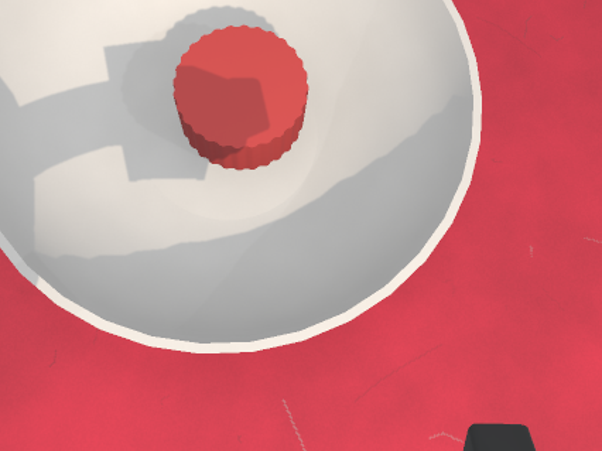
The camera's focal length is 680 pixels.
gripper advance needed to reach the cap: 15.8cm
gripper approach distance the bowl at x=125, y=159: 16.0cm
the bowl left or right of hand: left
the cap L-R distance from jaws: 0.3cm to the right
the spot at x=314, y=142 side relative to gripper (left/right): right
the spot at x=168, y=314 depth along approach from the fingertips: 9.5cm
